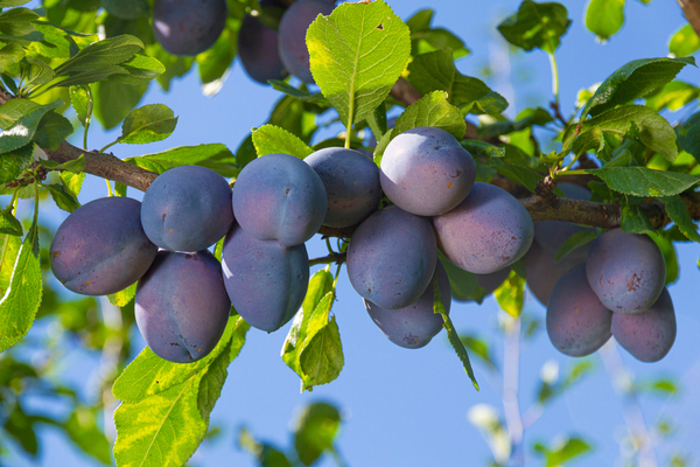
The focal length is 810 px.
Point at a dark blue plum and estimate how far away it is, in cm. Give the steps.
Pixel: (182, 305)
Endpoints: (177, 362), (187, 253)
Apparent span = sqrt((187 - 177)^2 + (362 - 253)^2) = 109 px
Real span: about 4.3 cm
Distance = focal length * real span / apparent span = 810 * 4.3 / 109 = 32.0 cm
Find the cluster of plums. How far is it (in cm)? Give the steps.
Pixel: (372, 249)
Endpoints: (55, 235), (662, 263)
Apparent span = sqrt((662 - 55)^2 + (263 - 235)^2) = 608 px
Real span: about 23.7 cm
Distance = focal length * real span / apparent span = 810 * 23.7 / 608 = 31.6 cm
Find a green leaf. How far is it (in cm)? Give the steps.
Pixel: (634, 83)
Endpoints: (581, 112), (691, 57)
Apparent span = sqrt((691 - 581)^2 + (112 - 57)^2) = 123 px
Real span: about 5.5 cm
Distance = focal length * real span / apparent span = 810 * 5.5 / 123 = 36.2 cm
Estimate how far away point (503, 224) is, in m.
0.316
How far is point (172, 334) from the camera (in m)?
0.318
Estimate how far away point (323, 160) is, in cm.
31.3
